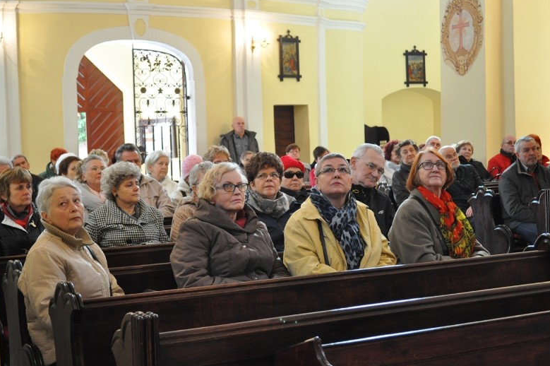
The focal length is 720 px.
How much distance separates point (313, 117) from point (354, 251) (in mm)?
10204

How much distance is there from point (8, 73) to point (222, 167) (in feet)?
28.0

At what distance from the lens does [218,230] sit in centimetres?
374

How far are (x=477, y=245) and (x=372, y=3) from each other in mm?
14325

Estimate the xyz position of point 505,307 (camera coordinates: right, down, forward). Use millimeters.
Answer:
(877, 472, 2762)

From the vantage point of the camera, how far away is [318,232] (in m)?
3.87

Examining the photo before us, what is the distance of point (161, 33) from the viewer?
486 inches

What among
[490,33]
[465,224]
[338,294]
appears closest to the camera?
[338,294]

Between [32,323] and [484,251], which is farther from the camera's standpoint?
[484,251]

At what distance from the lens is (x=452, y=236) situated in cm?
415

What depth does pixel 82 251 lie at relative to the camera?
353cm

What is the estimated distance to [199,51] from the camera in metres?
12.7

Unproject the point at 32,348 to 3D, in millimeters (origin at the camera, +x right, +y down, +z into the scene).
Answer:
(-1089, 742, 3247)

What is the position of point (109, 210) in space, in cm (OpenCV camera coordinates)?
(-109, 18, 477)

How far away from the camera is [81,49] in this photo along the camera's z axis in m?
11.9

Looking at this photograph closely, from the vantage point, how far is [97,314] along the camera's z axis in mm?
2838

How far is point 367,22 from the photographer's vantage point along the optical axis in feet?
58.3

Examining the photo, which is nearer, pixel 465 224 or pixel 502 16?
pixel 465 224

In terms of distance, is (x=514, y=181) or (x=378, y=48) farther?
(x=378, y=48)

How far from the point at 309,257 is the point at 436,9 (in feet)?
51.9

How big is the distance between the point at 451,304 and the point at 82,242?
1785 mm

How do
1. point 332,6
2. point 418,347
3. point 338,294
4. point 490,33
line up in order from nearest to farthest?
point 418,347
point 338,294
point 490,33
point 332,6

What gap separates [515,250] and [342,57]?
27.7 feet
